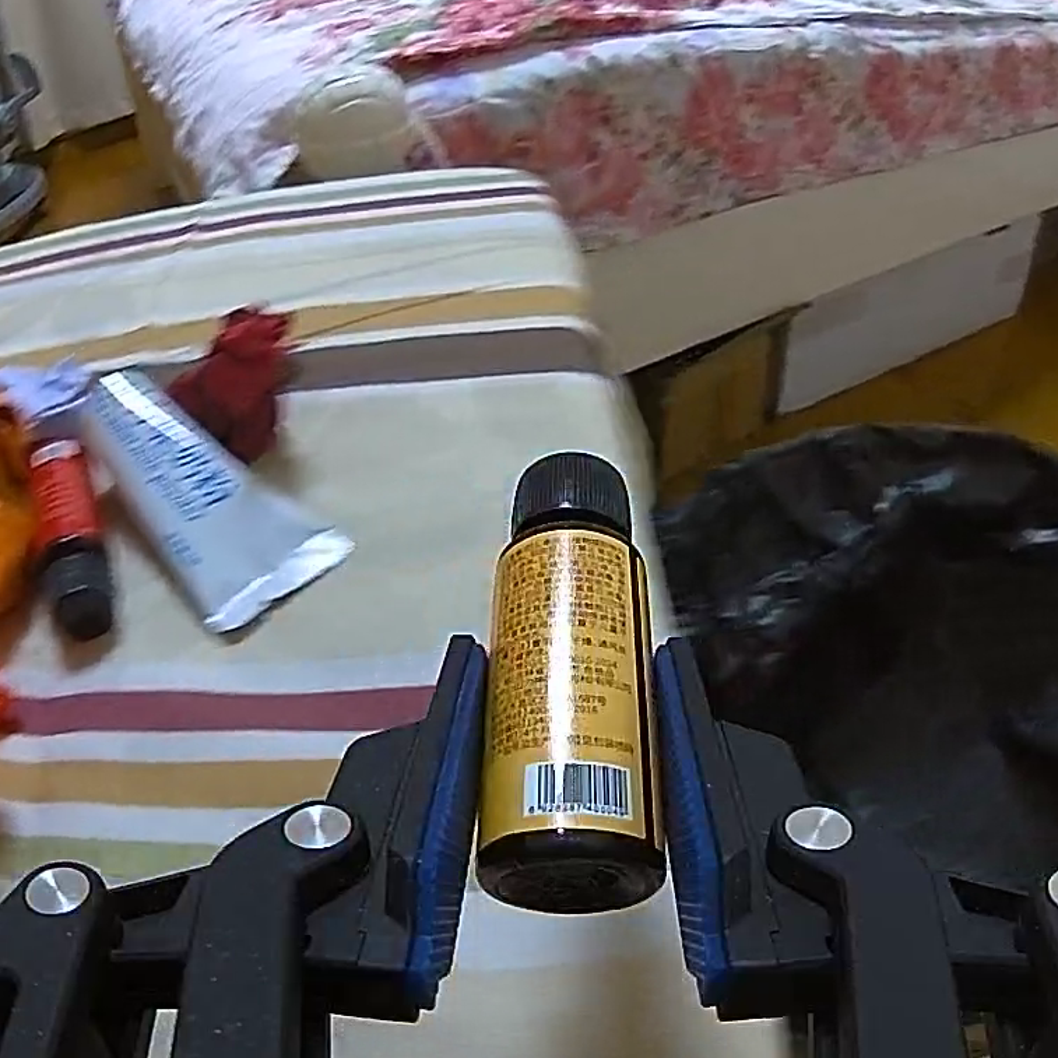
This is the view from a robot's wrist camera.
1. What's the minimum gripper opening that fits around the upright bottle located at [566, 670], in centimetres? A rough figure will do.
2 centimetres, roughly.
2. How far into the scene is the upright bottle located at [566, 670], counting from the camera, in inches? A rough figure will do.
Its depth is about 4 inches.
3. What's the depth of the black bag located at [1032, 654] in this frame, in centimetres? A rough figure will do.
The black bag located at [1032, 654] sits about 36 centimetres away.
